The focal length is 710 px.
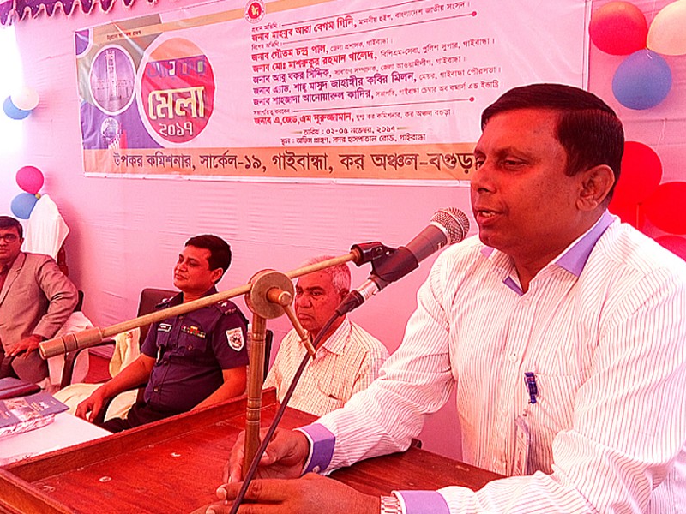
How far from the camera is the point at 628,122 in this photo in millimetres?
2643

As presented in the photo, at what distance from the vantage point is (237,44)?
12.8 ft

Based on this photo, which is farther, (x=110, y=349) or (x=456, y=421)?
(x=110, y=349)

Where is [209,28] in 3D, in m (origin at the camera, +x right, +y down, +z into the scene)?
(-0.76, -1.30, 4.02)

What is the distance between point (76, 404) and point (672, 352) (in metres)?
2.77

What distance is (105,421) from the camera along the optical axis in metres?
3.11

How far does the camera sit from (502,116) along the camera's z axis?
4.57ft

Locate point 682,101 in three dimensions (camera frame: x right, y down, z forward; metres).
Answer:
(1.20, -0.55, 2.52)

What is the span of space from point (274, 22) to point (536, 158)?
266 centimetres

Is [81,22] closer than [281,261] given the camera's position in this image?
No

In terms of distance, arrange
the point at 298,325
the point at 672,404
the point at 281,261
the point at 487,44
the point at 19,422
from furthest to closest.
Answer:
the point at 281,261
the point at 487,44
the point at 19,422
the point at 672,404
the point at 298,325

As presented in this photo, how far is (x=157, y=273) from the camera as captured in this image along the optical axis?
4.68 m

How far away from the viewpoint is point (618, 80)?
252cm

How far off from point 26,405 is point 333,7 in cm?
228

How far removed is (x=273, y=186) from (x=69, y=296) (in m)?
1.44

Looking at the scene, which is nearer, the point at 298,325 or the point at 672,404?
the point at 298,325

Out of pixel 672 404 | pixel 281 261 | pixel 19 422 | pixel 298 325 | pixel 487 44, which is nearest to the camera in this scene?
pixel 298 325

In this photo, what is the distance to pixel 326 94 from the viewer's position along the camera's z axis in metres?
3.55

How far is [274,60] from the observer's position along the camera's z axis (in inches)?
147

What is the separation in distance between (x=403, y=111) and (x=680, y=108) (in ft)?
3.90

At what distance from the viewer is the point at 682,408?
1205 millimetres

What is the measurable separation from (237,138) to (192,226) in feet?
2.32

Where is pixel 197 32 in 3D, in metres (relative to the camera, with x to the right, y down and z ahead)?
(-0.84, -1.30, 4.08)
